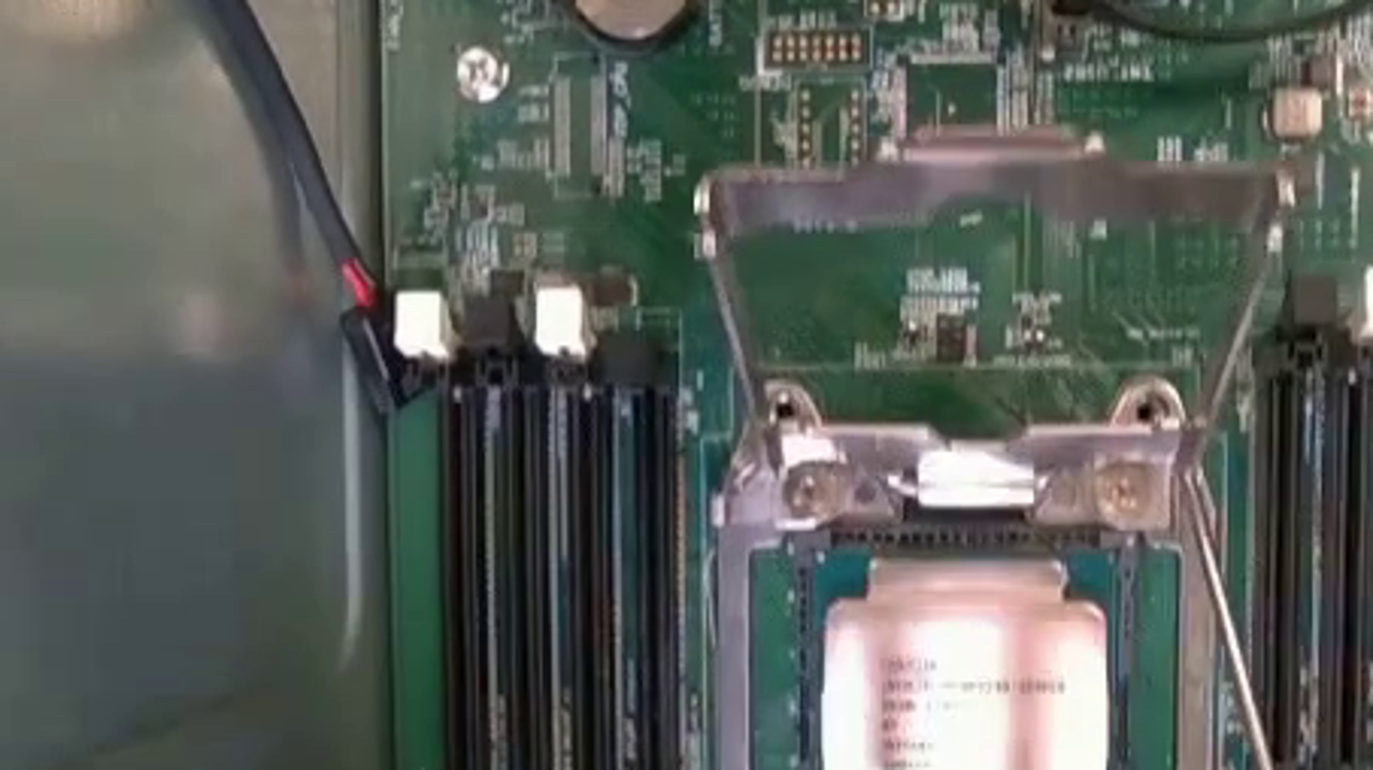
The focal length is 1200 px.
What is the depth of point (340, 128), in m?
0.18
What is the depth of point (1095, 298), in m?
0.18
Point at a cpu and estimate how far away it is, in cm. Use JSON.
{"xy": [962, 729], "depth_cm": 18.0}
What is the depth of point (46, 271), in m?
0.12
